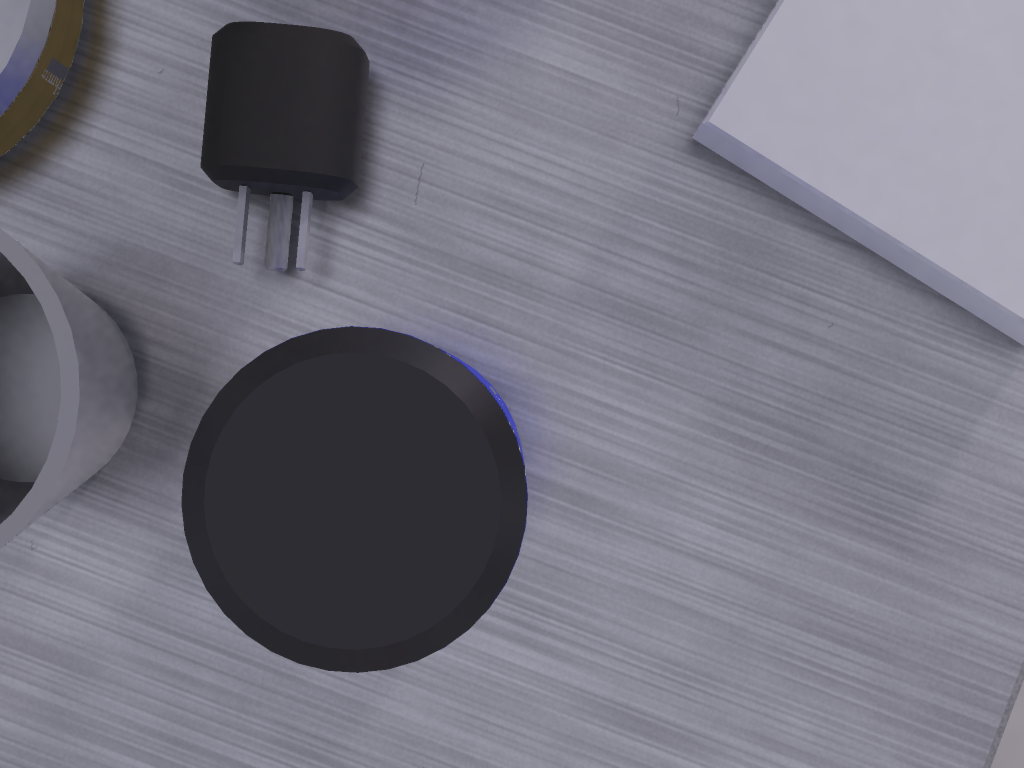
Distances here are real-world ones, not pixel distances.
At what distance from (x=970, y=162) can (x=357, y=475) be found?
6.56 inches

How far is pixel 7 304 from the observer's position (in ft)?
1.528

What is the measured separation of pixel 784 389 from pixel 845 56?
73 millimetres

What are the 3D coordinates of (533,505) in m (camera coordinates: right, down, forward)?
(0.005, 0.026, 0.470)

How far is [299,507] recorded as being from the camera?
1.101ft

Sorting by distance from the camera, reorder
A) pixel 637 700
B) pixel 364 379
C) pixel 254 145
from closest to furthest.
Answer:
pixel 364 379 < pixel 254 145 < pixel 637 700

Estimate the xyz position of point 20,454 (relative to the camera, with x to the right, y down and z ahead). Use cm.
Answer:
(-10.3, 1.5, 46.6)

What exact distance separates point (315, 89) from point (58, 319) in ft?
0.313

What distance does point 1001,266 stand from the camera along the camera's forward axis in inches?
17.39

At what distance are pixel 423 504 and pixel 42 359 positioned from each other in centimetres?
15.7

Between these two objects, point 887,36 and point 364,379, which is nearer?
point 364,379

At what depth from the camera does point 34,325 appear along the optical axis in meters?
0.466

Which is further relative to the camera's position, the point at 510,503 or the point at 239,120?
the point at 239,120

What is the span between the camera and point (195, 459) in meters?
0.338

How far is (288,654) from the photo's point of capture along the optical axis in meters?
0.339

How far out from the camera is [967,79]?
0.442 meters

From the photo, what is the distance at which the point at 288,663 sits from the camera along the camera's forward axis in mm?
470
